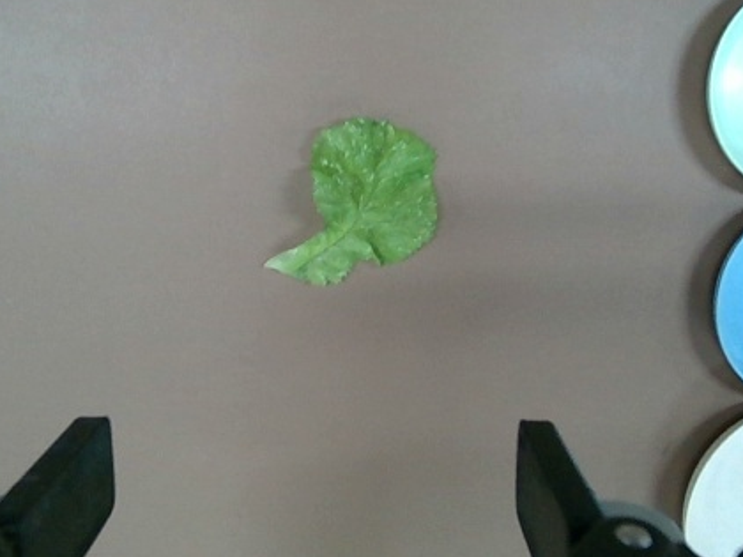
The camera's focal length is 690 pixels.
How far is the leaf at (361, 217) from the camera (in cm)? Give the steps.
Physical size ~ 14.0 cm
Edges: (336, 281), (397, 130)
Apparent size = sqrt((397 - 336)**2 + (281 - 130)**2) = 163 px
Depth = focal length * physical size / apparent size = 690 * 14.0 / 163 = 59.3 cm
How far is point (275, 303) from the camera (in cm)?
60.0
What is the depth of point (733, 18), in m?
0.594
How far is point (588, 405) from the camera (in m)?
0.647
